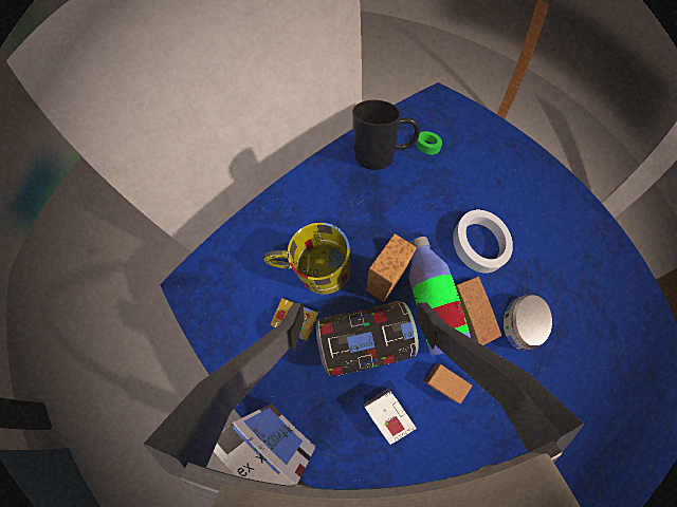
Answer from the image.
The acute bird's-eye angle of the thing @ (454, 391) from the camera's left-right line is 38°.
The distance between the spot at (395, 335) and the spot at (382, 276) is 66 millimeters.
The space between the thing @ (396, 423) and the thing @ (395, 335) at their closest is 36 millimeters.
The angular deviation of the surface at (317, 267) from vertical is 90°.
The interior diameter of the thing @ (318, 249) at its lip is 72 millimeters.
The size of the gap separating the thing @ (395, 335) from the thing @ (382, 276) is 10 millimeters.
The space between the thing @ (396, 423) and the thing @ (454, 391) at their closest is 45 millimeters.
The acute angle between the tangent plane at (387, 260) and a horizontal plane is 0°.
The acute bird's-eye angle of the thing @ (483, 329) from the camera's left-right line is 74°.
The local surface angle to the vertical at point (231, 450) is 90°.
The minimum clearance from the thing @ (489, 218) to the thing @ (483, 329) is 15 millimeters.
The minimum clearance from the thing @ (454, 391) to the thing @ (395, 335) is 41 millimeters.
